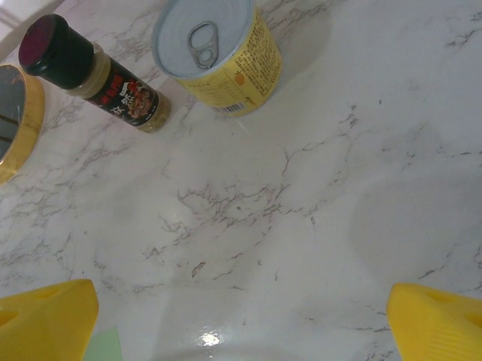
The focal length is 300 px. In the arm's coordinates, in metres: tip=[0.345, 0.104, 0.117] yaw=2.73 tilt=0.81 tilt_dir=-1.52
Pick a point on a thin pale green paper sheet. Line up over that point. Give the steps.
Thin pale green paper sheet: pixel (104, 345)
Spot straight below the gripper: (314, 282)
Gap right in the picture ≈ -0.172 m
Gap up in the picture ≈ -0.053 m
Picture right, in the arm's axes = (cos(yaw), sin(yaw)) = (cos(2.73), sin(2.73)) = (-0.916, 0.400)
Picture up, in the arm's axes = (-sin(yaw), cos(yaw)) = (-0.400, -0.916)
Move = gap right × picture right + gap up × picture up = -0.172 × (-0.916, 0.400) + (-0.053) × (-0.400, -0.916) = (0.179, -0.020) m
Goal = tip + move = (0.345, 0.104) + (0.179, -0.020) = (0.524, 0.084) m
Length of the move = √(0.179² + (-0.020)²) = 0.180 m
Lined up already (within 0.02 m)? 0.180 ≥ 0.02, so no
